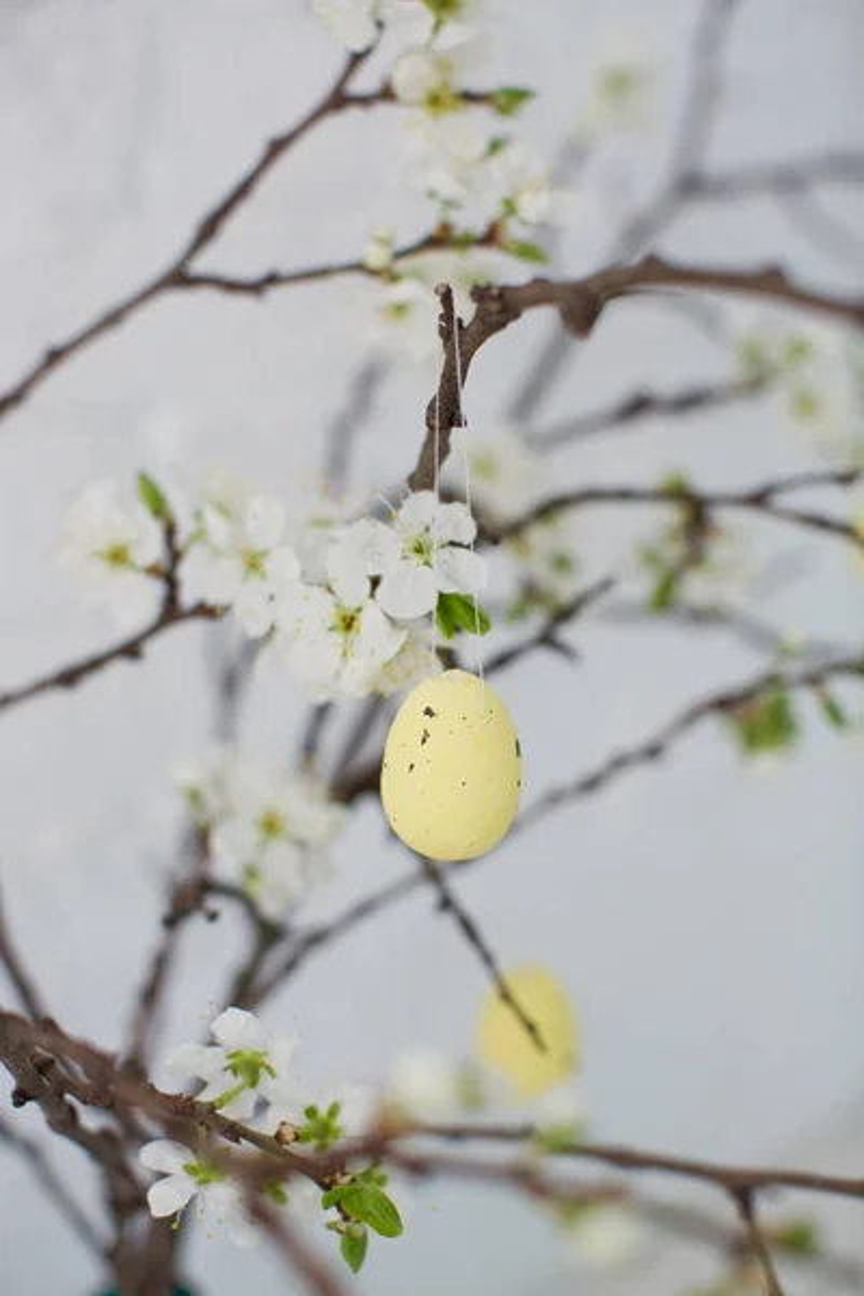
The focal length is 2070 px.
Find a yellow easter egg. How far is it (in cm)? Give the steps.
Pixel: (452, 767)
Edge pixels: (448, 858), (456, 670)
Apparent span = √((456 - 448)² + (858 - 670)²) = 188 px
Physical span ≈ 3.4 cm
Depth = focal length × physical span / apparent span = 2070 × 3.4 / 188 = 37.4 cm
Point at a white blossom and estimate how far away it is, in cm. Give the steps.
Pixel: (275, 834)
Edge pixels: (271, 770), (281, 916)
Apparent span = √((281 - 271)² + (916 - 770)²) = 146 px
Physical span ≈ 3.6 cm
Depth = focal length × physical span / apparent span = 2070 × 3.6 / 146 = 51.0 cm
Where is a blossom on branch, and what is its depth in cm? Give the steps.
Pixel: (243, 562)
Edge pixels: (247, 633), (255, 495)
Apparent span = √((255 - 247)² + (633 - 495)²) = 138 px
Physical span ≈ 2.9 cm
Depth = focal length × physical span / apparent span = 2070 × 2.9 / 138 = 43.5 cm
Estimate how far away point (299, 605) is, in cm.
39.1
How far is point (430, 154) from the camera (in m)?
0.46
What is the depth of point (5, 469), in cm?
74.0
